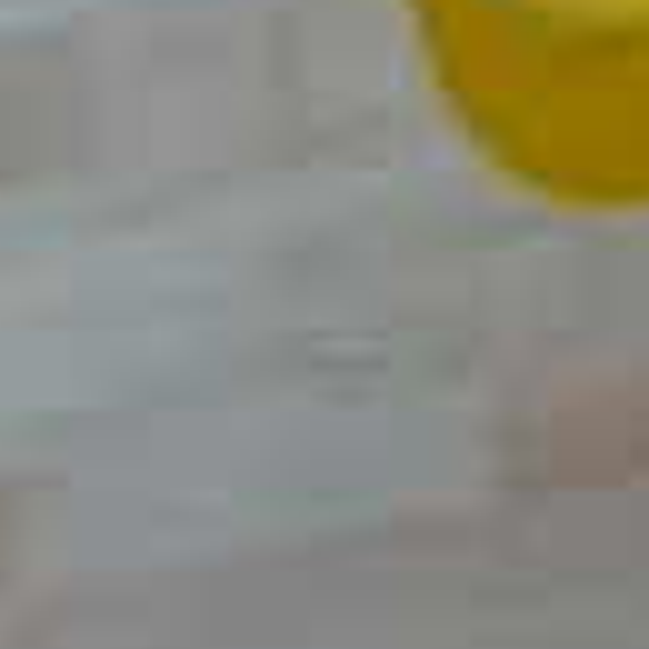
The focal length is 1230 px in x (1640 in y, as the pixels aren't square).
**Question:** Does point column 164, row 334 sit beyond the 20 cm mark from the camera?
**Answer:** Yes.

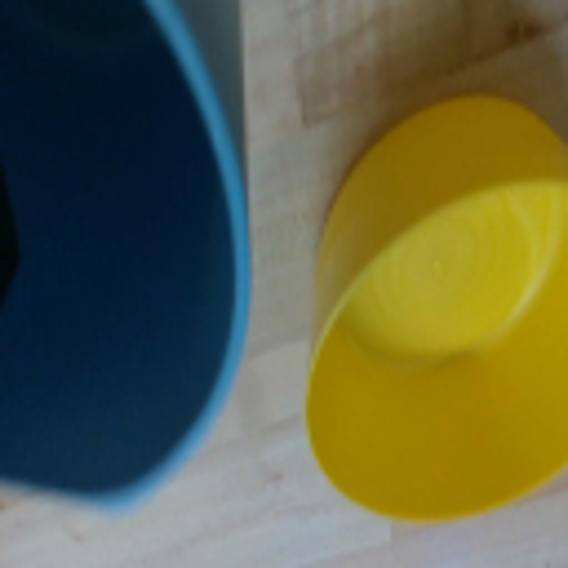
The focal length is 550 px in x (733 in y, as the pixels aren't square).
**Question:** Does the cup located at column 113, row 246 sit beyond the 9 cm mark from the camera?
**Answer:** Yes.

